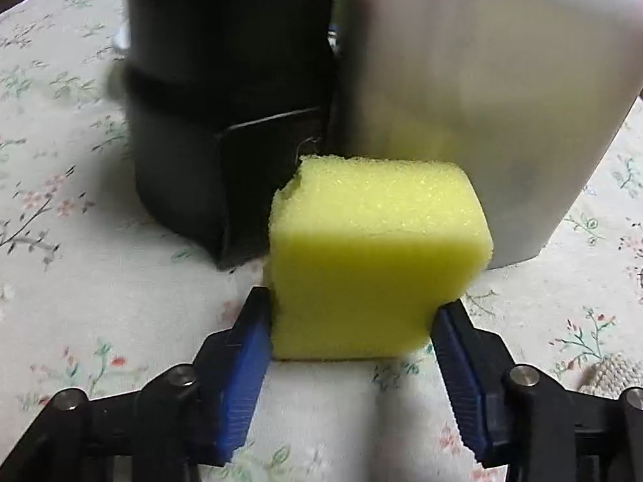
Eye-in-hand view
- In this photo, which way must the sponge travel vertically to reach the bin at (492, 72): up or down?
- Up
- Is the bin at (492, 72) to the right of the canister or to the left of it, in the image?
- Right
- With the sponge as the goal, is the required motion of the bin at (492, 72) to the left or to the right in the image?
- Left
- Is the width of the sponge too great for fingers that open to 0.1 metres? Return a boolean.
- False
